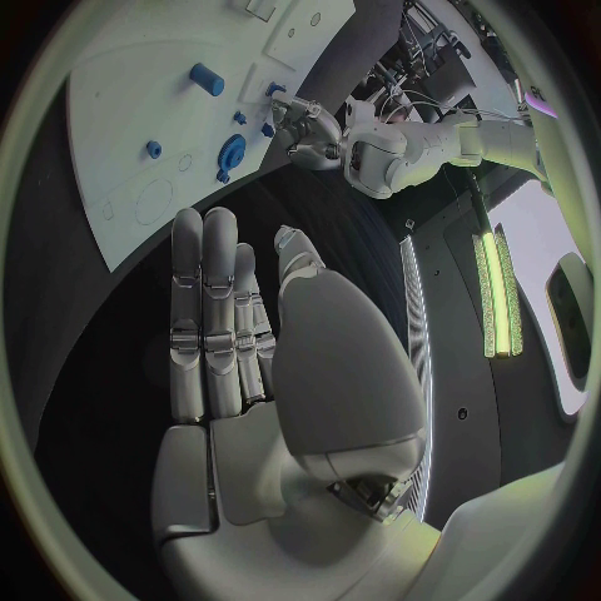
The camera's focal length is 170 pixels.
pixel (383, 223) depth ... 2481 mm.
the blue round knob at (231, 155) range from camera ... 244 mm.
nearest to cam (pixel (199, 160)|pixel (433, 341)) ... Pixel (199, 160).
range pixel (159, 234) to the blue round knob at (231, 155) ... 168 mm.
